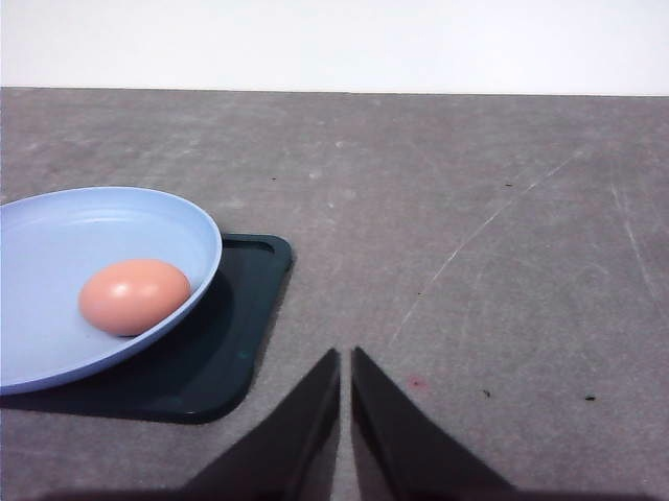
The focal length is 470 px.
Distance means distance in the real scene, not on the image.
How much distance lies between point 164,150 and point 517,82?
0.482 metres

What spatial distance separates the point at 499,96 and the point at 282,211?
1.367 ft

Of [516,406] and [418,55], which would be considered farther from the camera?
[418,55]

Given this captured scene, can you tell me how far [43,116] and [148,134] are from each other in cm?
17.4

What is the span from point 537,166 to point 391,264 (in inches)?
9.11

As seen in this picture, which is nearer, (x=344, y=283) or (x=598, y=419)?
(x=598, y=419)

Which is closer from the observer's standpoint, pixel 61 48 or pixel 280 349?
pixel 280 349

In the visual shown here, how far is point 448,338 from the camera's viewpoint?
0.285m

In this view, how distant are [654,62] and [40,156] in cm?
77.2

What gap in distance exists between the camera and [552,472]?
0.216 metres

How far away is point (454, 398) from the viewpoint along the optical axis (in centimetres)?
25.0

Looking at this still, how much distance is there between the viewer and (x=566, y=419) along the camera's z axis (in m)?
0.239

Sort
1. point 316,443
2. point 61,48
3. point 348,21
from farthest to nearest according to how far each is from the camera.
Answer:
1. point 61,48
2. point 348,21
3. point 316,443

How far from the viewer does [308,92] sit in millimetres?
700

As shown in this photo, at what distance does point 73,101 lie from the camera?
674 mm

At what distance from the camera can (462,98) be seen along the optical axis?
2.192ft

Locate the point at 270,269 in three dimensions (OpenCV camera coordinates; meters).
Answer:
(-0.052, 0.014, 0.332)

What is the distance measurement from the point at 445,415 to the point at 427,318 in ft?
0.234

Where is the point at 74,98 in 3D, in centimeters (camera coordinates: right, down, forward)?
(-38.6, -21.7, 68.3)

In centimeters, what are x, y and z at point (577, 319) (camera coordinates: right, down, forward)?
(14.6, 4.4, 29.8)

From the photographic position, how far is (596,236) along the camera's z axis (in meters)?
0.376

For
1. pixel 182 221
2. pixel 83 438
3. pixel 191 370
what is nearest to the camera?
pixel 83 438

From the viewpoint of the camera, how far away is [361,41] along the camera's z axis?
0.657 m
